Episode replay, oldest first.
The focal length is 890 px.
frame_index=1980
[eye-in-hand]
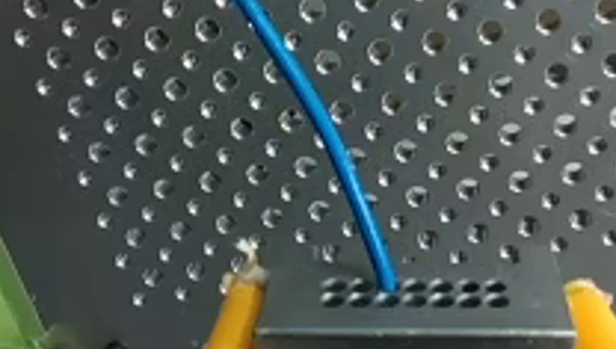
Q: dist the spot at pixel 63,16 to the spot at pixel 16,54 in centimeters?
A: 2.7
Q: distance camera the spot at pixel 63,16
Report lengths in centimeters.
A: 33.8
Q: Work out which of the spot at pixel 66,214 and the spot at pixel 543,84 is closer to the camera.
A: spot at pixel 543,84
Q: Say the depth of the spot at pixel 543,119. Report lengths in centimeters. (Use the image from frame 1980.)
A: 31.7
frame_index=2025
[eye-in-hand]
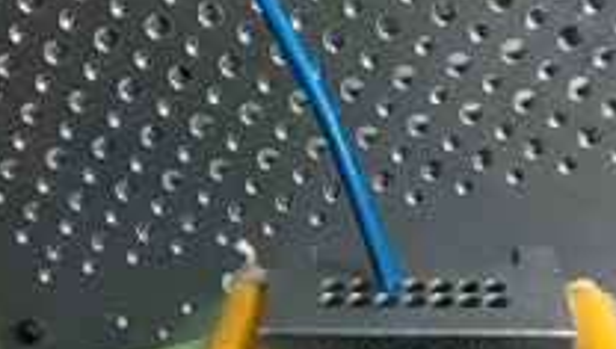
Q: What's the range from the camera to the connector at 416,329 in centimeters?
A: 10.7
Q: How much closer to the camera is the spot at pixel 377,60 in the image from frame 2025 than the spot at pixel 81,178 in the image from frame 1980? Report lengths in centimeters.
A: 5.0
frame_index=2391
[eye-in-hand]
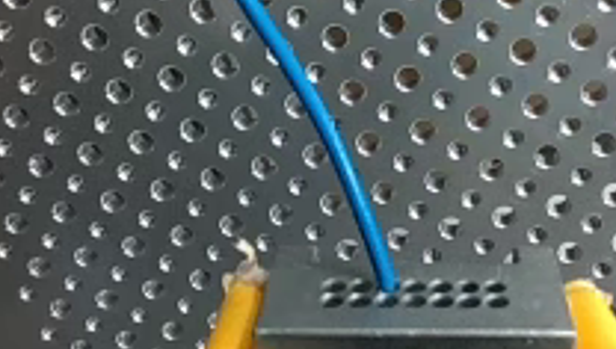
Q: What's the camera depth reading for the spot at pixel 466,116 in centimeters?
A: 30.5
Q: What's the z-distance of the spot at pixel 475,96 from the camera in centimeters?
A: 30.1
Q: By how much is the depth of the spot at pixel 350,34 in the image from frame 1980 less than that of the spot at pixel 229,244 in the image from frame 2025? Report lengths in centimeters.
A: 5.0
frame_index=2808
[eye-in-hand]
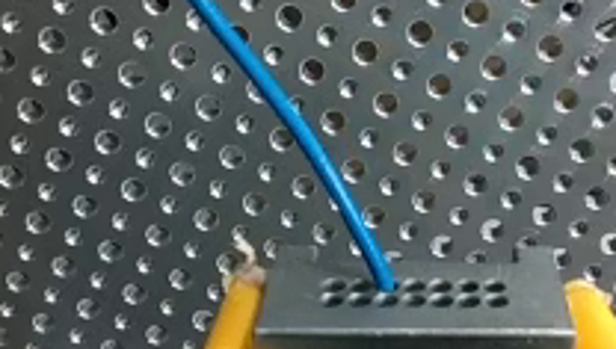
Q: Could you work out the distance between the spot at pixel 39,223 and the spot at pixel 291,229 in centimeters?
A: 9.6
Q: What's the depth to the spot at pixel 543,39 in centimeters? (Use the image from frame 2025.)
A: 30.6
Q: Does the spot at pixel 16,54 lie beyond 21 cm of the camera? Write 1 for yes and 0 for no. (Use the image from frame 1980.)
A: 1
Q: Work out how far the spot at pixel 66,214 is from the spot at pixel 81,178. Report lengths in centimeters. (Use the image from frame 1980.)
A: 1.9
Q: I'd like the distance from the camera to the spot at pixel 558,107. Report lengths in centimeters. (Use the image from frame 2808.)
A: 30.6
